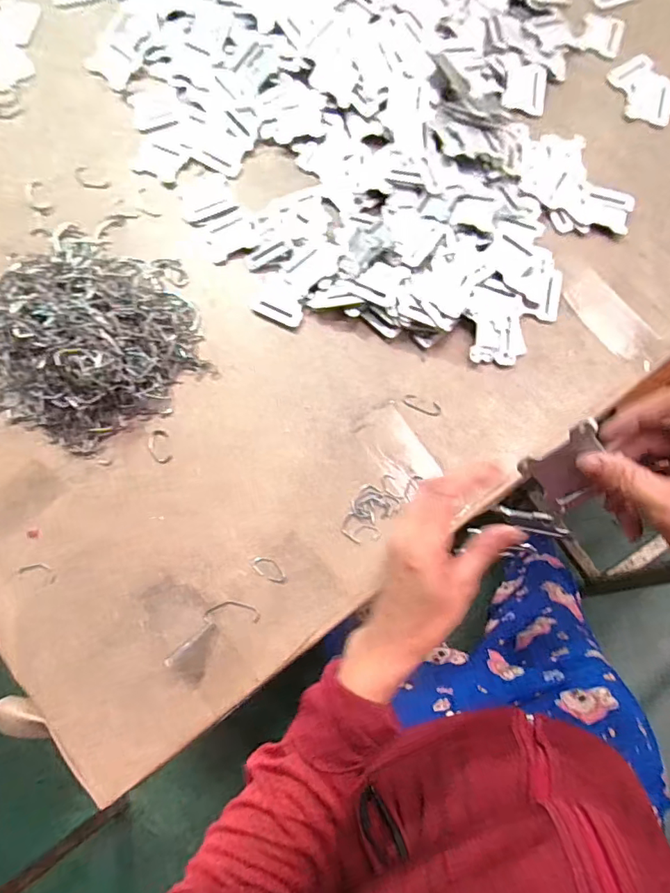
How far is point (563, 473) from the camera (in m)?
0.29
